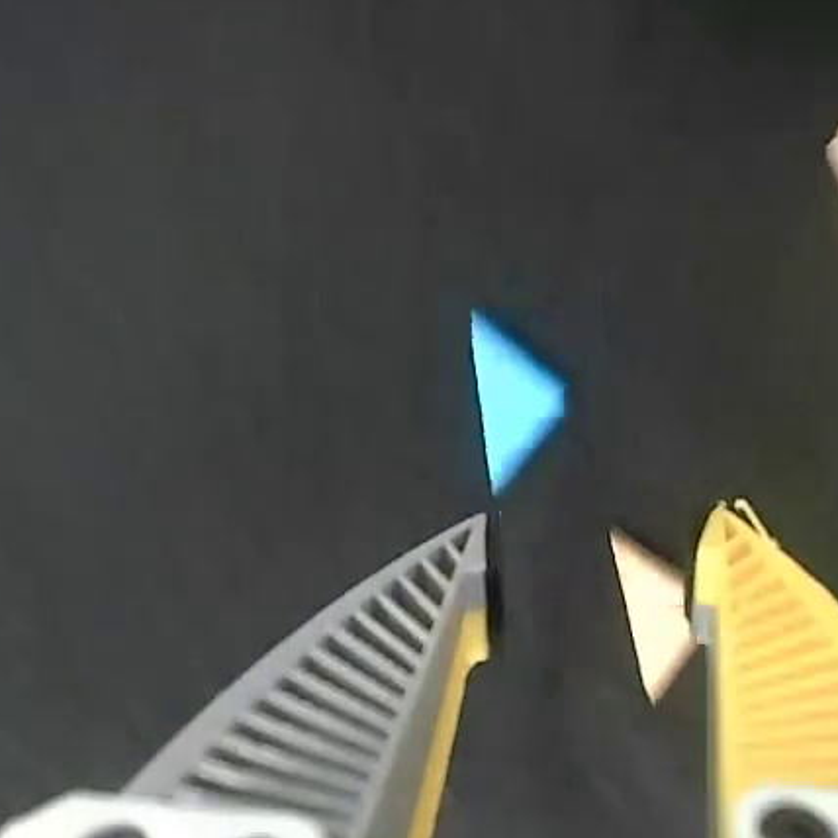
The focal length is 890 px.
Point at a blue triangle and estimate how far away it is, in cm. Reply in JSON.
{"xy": [517, 404], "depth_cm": 24.1}
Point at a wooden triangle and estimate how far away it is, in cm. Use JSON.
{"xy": [651, 607], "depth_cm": 25.6}
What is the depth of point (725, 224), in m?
0.23
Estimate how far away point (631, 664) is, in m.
0.26
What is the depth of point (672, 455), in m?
0.24
